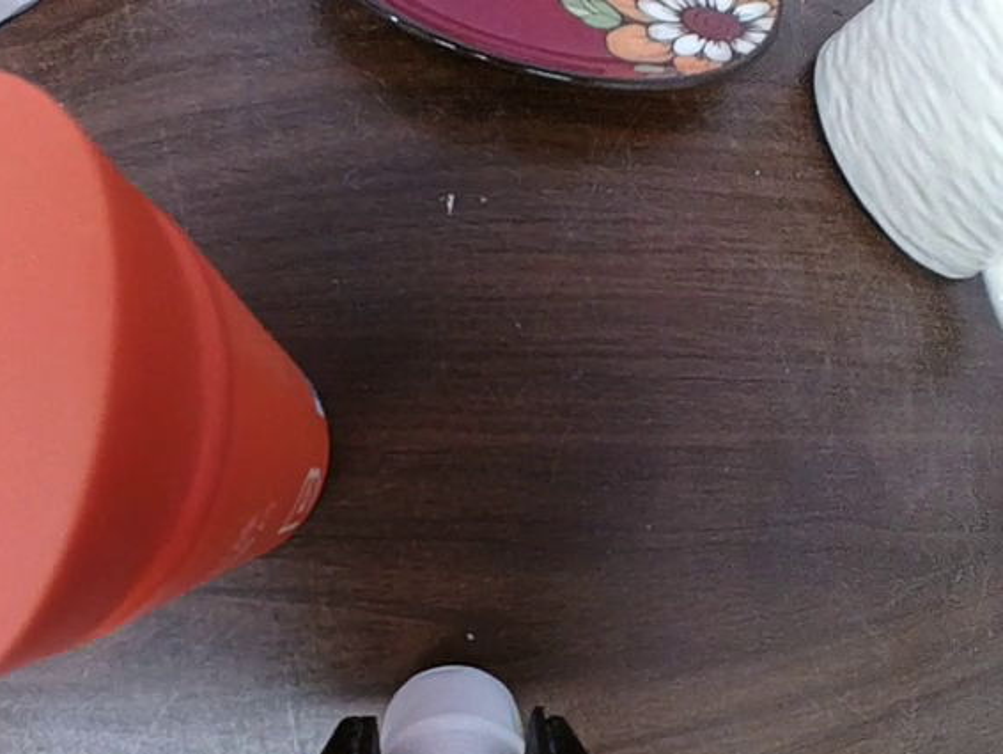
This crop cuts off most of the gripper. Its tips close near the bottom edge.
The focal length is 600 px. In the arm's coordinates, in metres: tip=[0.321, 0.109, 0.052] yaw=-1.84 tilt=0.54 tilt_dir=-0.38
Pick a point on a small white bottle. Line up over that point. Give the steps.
Small white bottle: pixel (454, 746)
Where the gripper would land: (454, 743)
Error right in the image ~ 0.000 m
Error up in the image ~ 0.003 m
Image right, in the arm's axes = (cos(yaw), sin(yaw)) = (cos(-1.84), sin(-1.84)) = (-0.266, -0.964)
Image up, in the arm's axes = (-sin(yaw), cos(yaw)) = (0.964, -0.266)
Move = error right * image right + error up * image up = 0.000 * (-0.266, -0.964) + 0.003 * (0.964, -0.266) = (0.003, -0.001) m
New position = tip + move = (0.321, 0.109) + (0.003, -0.001) = (0.324, 0.108) m
Distance to move = sqrt(0.003**2 + (-0.001)**2) = 0.003 m
Lined up before moving (within 0.02 m)? 0.003 < 0.02, so yes
